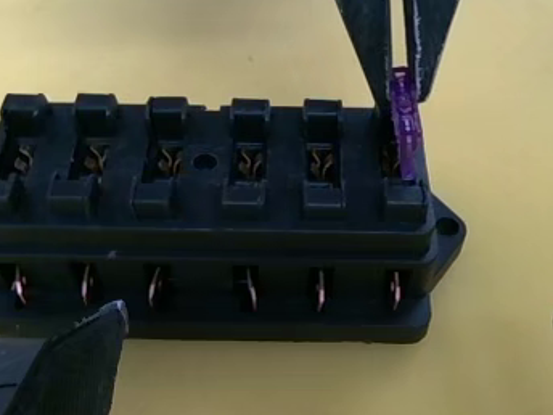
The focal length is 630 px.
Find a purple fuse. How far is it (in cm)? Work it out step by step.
Position in the image: (402, 84)
Edges: (399, 67), (414, 177)
Apparent size = sqrt((414 - 399)^2 + (177 - 67)^2) = 111 px
Actual size ≈ 2.1 cm
Depth = focal length * actual size / apparent size = 630 * 2.1 / 111 = 11.9 cm
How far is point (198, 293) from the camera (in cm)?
13.0
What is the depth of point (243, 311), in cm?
12.9
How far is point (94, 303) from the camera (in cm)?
12.8
